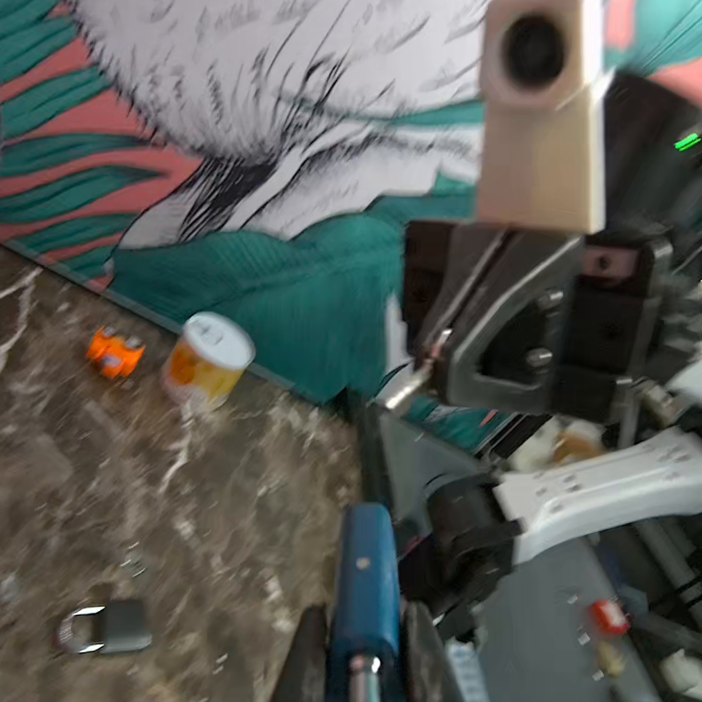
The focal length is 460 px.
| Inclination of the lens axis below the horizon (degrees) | 25 |
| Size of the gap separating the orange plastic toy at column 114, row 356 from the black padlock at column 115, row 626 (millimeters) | 193 |
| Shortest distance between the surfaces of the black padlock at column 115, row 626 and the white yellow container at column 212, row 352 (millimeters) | 197 |
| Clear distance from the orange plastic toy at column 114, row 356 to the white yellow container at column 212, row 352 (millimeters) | 23 |
